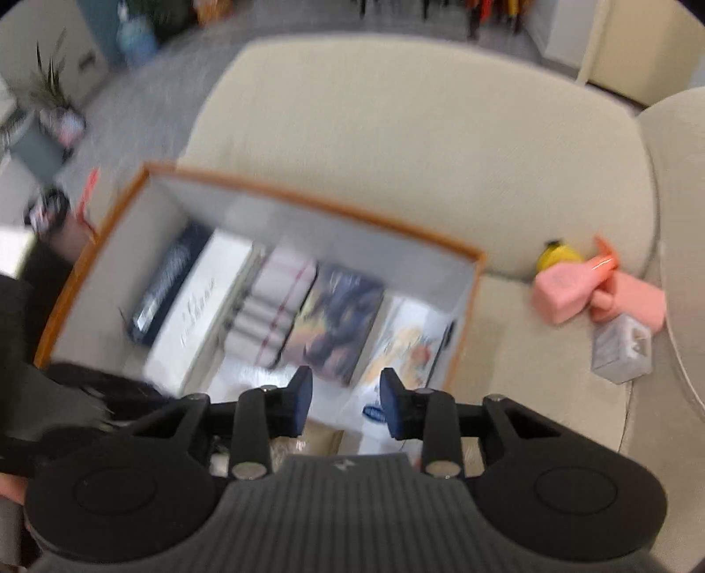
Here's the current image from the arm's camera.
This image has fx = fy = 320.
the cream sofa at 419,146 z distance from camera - 30.7 centimetres
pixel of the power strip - Not in view
